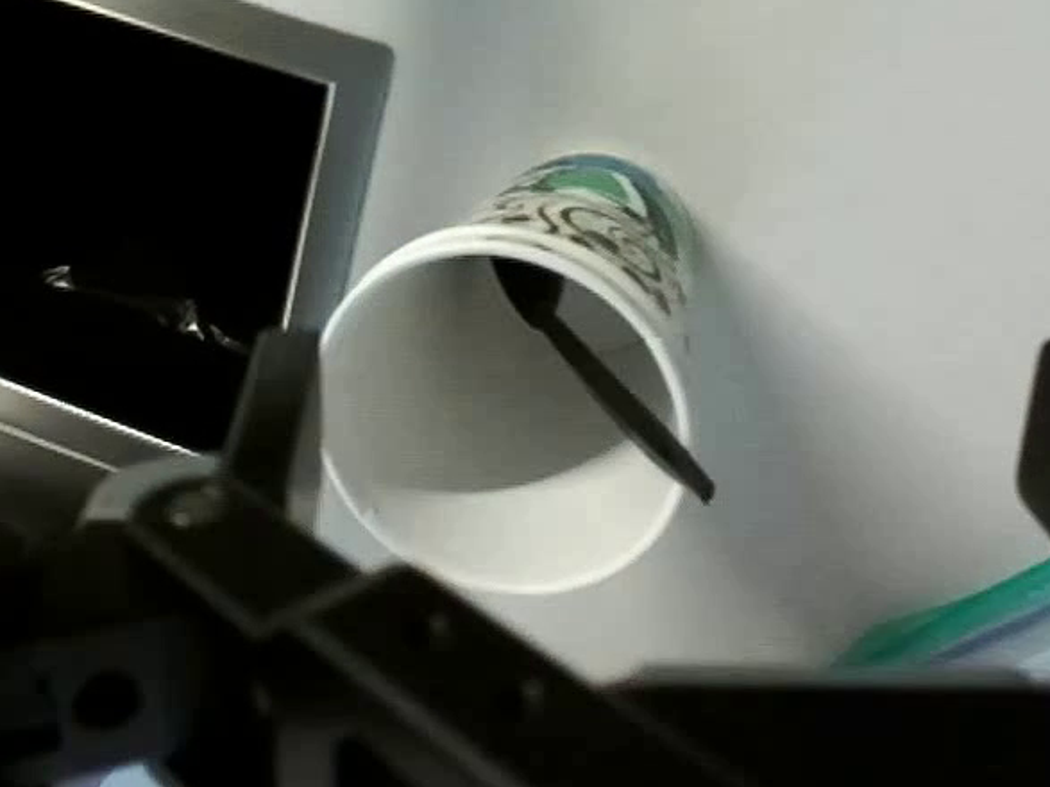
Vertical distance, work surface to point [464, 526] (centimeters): 11.0
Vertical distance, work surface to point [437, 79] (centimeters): 0.0
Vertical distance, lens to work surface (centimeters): 38.0
